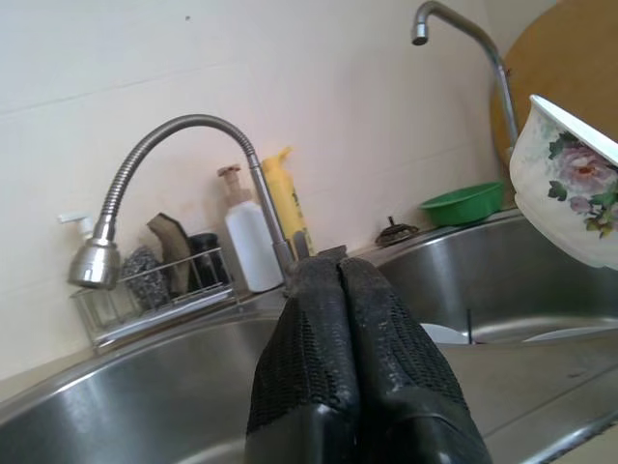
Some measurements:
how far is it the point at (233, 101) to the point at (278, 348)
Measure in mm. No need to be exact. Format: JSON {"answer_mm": 596}
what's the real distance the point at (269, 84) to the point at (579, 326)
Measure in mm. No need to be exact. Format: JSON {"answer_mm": 563}
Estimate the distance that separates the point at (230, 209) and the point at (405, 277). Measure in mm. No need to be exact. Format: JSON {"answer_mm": 268}
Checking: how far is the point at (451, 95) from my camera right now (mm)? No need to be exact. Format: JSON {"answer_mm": 752}
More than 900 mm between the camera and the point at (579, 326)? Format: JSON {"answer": false}
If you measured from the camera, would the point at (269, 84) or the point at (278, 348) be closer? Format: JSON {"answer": "point at (278, 348)"}
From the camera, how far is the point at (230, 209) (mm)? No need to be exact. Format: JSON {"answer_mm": 559}
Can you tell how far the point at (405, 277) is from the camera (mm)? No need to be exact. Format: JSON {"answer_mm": 563}
